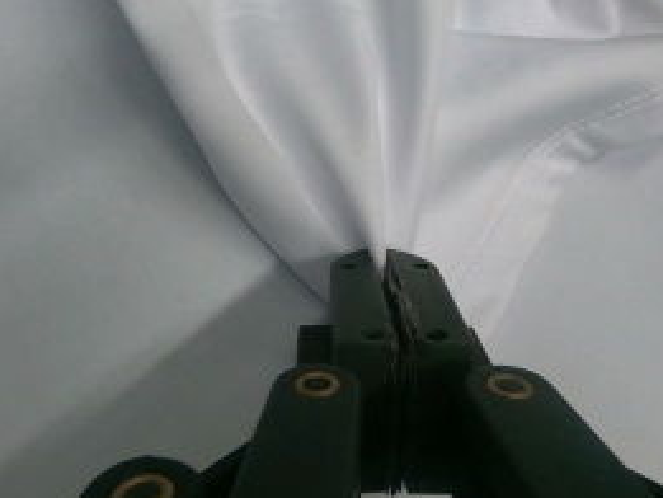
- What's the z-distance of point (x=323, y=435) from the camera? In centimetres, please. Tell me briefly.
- Its depth is about 6.0cm.
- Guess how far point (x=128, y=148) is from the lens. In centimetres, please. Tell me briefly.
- I'd estimate 11.0cm.
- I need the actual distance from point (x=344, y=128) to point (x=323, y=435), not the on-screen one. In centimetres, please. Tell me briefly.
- It comes to 6.5cm.
